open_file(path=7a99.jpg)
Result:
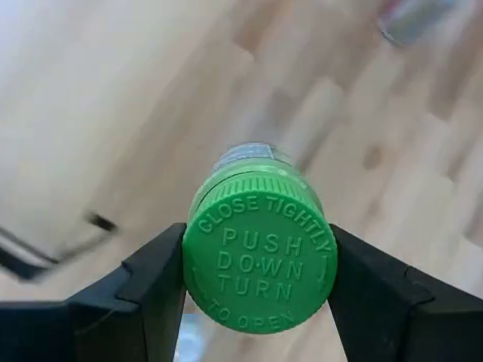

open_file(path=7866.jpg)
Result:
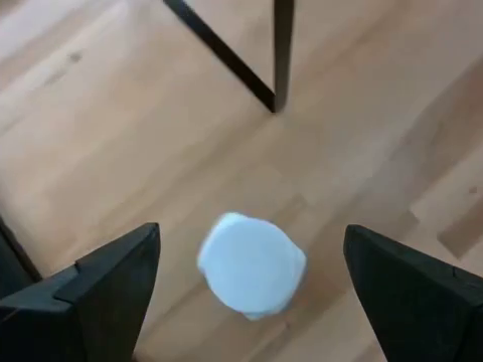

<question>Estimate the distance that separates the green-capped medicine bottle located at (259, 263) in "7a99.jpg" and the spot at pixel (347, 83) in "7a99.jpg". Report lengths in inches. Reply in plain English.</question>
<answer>distance from the green-capped medicine bottle located at (259, 263) in "7a99.jpg" to the spot at pixel (347, 83) in "7a99.jpg" is roughly 15.2 in</answer>
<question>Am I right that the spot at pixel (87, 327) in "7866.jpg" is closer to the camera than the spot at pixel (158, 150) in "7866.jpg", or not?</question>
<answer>Yes.</answer>
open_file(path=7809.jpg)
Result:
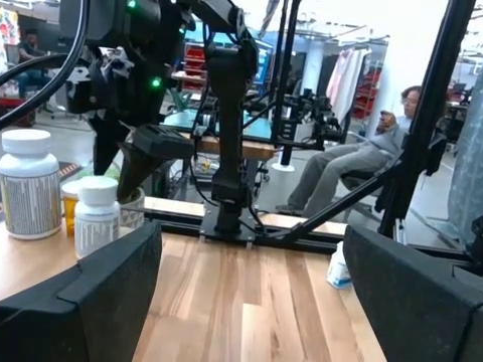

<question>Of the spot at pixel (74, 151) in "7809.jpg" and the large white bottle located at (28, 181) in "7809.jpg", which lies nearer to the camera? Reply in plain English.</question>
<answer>Between the spot at pixel (74, 151) in "7809.jpg" and the large white bottle located at (28, 181) in "7809.jpg", the one that comes first in depth is the large white bottle located at (28, 181) in "7809.jpg".</answer>
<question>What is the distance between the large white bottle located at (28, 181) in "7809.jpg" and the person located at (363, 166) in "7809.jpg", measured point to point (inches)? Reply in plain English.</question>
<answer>In the real scene, the large white bottle located at (28, 181) in "7809.jpg" and the person located at (363, 166) in "7809.jpg" are separated by 103.8 in, point to point.</answer>
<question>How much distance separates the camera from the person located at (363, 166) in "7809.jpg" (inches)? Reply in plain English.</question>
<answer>Relative to the camera, the person located at (363, 166) in "7809.jpg" sits at a depth of 106.2 in.</answer>
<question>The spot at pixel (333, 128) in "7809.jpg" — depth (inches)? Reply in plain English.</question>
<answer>From where the picture was taken, the spot at pixel (333, 128) in "7809.jpg" is about 73.7 in away.</answer>
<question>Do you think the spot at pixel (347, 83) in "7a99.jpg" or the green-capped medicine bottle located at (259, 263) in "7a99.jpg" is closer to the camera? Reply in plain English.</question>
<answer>Of the spot at pixel (347, 83) in "7a99.jpg" and the green-capped medicine bottle located at (259, 263) in "7a99.jpg", the camera is closer to the green-capped medicine bottle located at (259, 263) in "7a99.jpg".</answer>
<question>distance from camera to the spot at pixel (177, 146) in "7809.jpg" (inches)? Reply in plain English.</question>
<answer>Measured from the camera, the spot at pixel (177, 146) in "7809.jpg" is 15.9 in away.</answer>
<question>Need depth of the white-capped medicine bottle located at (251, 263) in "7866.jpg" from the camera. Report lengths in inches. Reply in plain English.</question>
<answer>Along the camera's viewing axis, the white-capped medicine bottle located at (251, 263) in "7866.jpg" is 6.0 in out.</answer>
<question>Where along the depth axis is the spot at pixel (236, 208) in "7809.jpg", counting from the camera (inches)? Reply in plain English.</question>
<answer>Relative to the camera, the spot at pixel (236, 208) in "7809.jpg" sits at a depth of 29.5 in.</answer>
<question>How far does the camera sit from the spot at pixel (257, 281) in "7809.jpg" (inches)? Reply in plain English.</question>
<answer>The distance from the camera to the spot at pixel (257, 281) in "7809.jpg" is 24.9 in.</answer>
